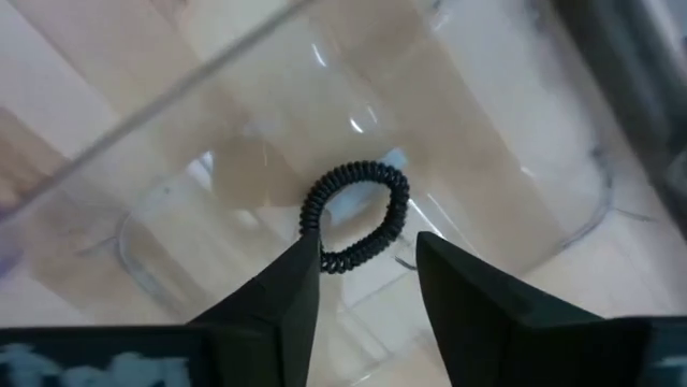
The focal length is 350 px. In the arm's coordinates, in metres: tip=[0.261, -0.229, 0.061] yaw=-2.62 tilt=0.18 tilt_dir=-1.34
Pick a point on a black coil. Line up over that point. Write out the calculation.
Black coil: pixel (354, 215)
Where the gripper would land: (355, 201)
Gap right in the picture ≈ -0.001 m
Gap up in the picture ≈ -0.008 m
Picture right, in the arm's axes = (cos(yaw), sin(yaw)) = (cos(-2.62), sin(-2.62)) = (-0.867, -0.498)
Picture up, in the arm's axes = (-sin(yaw), cos(yaw)) = (0.498, -0.867)
Move = gap right × picture right + gap up × picture up = -0.001 × (-0.867, -0.498) + (-0.008) × (0.498, -0.867) = (-0.003, 0.007) m
New position = tip + move = (0.261, -0.229) + (-0.003, 0.007) = (0.258, -0.222) m
Distance to move = √((-0.003)² + 0.007²) = 0.008 m
Already lined up (within 0.02 m)? 0.008 < 0.02, so yes
